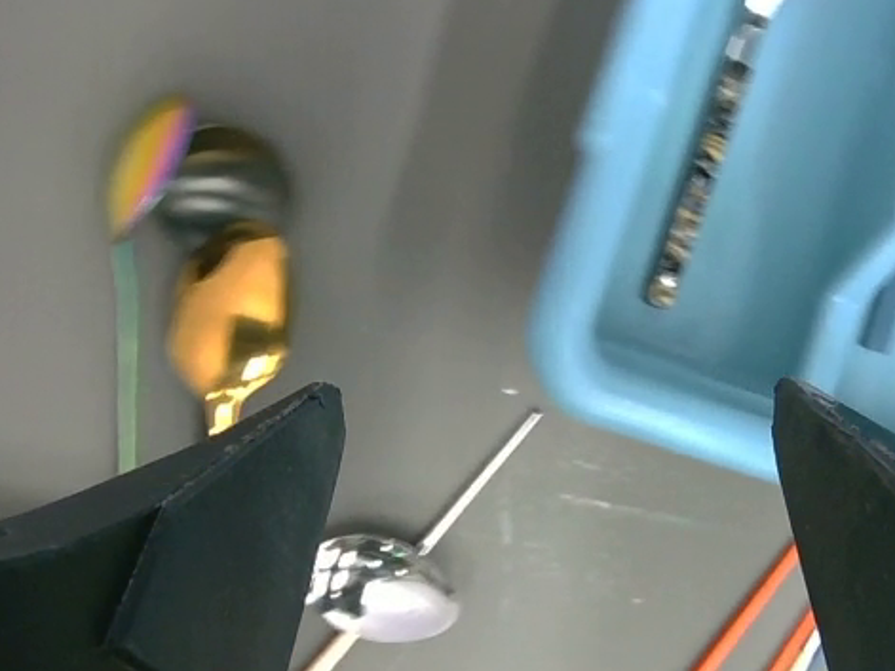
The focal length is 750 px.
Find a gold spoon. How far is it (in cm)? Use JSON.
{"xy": [228, 335], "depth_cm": 27.3}
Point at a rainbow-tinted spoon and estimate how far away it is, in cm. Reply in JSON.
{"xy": [152, 149], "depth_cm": 25.2}
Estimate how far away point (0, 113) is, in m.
0.261
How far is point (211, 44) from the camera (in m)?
0.280
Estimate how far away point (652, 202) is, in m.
0.327
